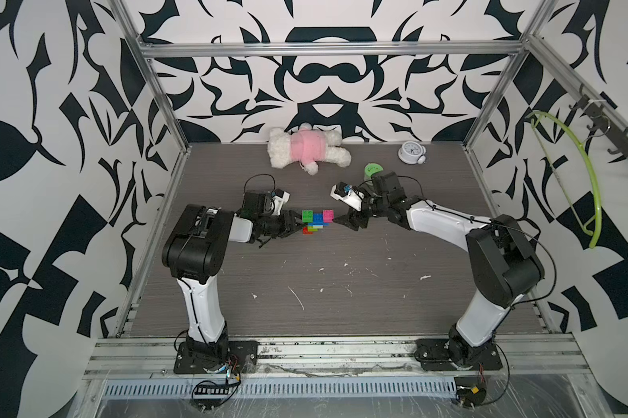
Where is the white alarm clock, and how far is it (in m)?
(411, 152), 1.160 m
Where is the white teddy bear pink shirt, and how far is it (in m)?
(307, 145), 1.095 m
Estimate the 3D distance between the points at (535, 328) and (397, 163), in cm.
64.3
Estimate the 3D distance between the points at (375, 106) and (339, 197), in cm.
49.7
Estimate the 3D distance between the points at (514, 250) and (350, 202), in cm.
38.5
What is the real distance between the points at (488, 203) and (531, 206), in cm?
16.2
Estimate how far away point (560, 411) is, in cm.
68.8
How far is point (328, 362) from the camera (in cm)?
74.9
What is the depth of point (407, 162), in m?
1.159
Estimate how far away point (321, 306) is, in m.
0.839
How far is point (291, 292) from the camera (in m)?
0.860
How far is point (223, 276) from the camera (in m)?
0.892
